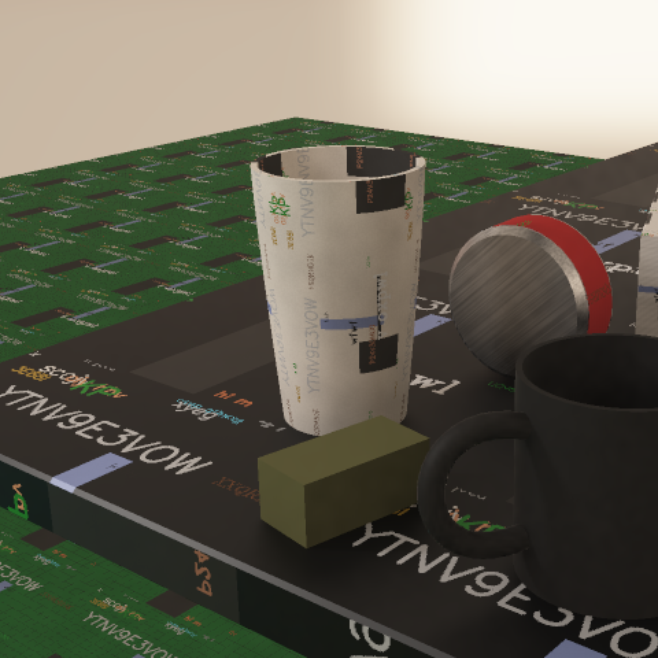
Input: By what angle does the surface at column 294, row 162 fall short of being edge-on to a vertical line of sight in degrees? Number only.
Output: 3
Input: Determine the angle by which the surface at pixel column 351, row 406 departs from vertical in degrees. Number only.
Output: 5
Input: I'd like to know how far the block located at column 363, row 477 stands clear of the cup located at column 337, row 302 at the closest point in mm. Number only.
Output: 37
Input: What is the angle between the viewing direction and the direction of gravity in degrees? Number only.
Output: 70
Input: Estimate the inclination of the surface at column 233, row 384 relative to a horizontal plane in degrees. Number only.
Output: 0
